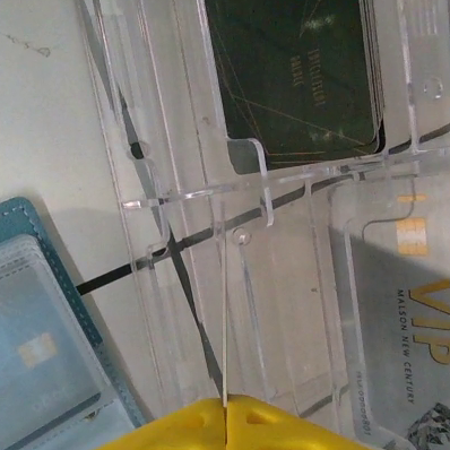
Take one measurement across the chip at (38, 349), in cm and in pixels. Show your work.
Physical span: about 1.1 cm
Endpoints: (22, 358), (54, 342)
Span in the image = sqrt((54 - 22)^2 + (358 - 342)^2) = 36 px
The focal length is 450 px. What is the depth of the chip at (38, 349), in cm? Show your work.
Depth = focal length * physical span / span in the image = 450 * 1.1 / 36 = 13.8 cm
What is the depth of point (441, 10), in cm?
22.3
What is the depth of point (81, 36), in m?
0.152
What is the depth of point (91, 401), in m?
0.154
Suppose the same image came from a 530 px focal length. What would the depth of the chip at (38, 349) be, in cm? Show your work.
Depth = focal length * physical span / span in the image = 530 * 1.1 / 36 = 16.2 cm
